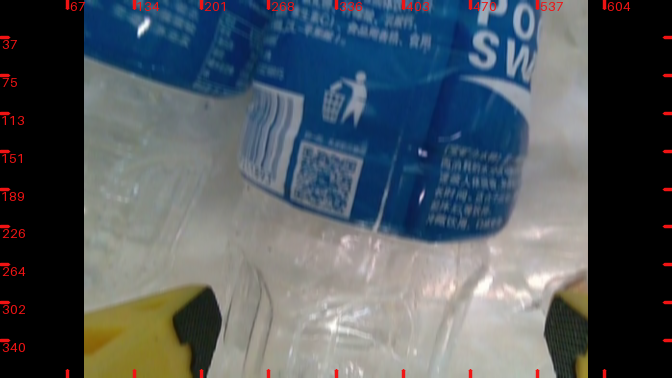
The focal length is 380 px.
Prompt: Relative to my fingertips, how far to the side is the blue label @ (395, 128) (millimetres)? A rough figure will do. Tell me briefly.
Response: Around 2 millimeters right.

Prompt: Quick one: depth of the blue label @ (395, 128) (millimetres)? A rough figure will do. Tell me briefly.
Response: 64 millimeters from the camera.

